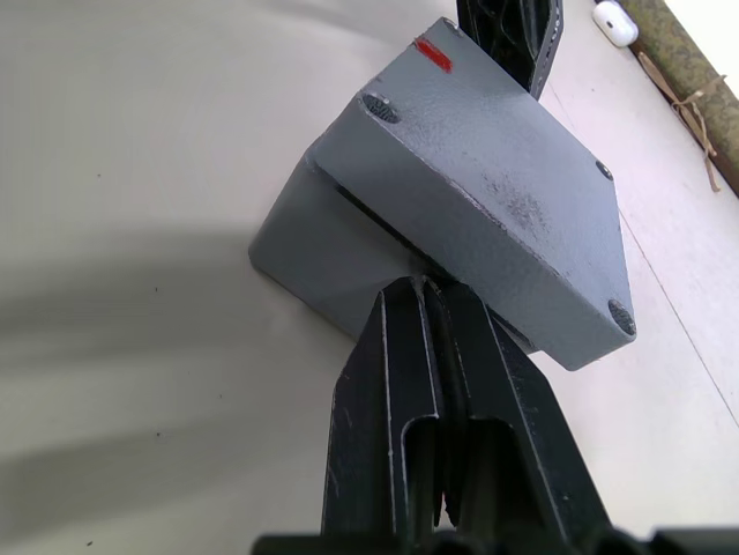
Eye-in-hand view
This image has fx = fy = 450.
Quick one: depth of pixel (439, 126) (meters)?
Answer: 0.093
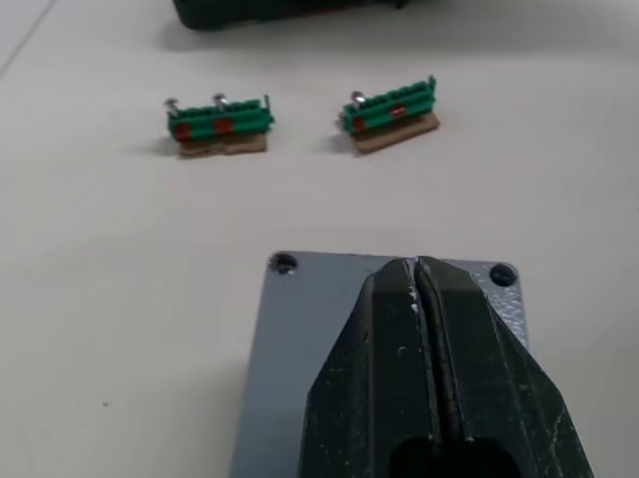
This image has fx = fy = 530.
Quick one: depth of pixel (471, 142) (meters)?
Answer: 0.254
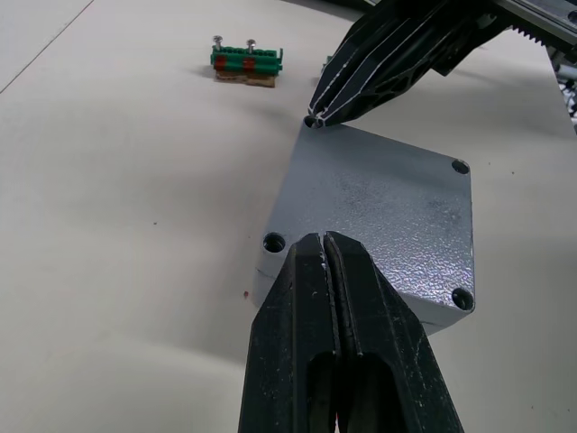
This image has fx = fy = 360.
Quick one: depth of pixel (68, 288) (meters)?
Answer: 0.150
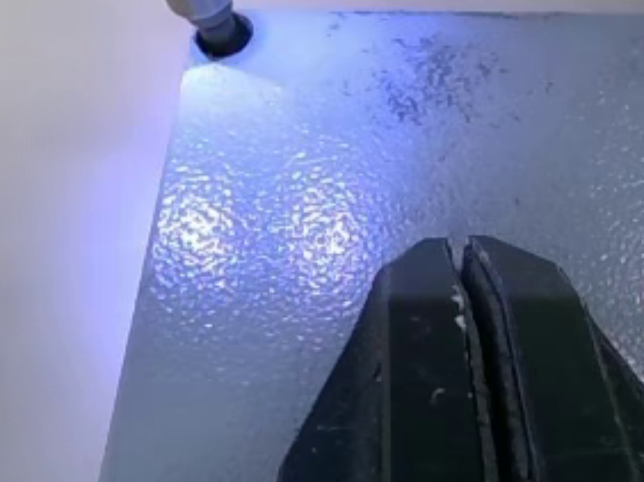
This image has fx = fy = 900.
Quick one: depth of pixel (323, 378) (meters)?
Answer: 0.100
